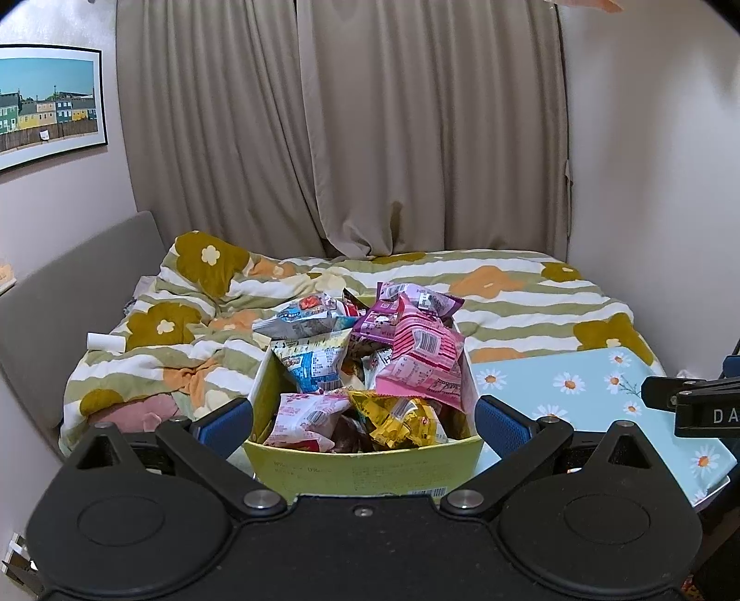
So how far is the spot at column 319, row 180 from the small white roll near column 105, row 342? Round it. about 100 centimetres
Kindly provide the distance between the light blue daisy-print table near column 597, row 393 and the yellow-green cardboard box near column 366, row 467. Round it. about 41 centimetres
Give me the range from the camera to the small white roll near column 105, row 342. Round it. about 81 centimetres
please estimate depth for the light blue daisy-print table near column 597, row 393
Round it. about 46 centimetres
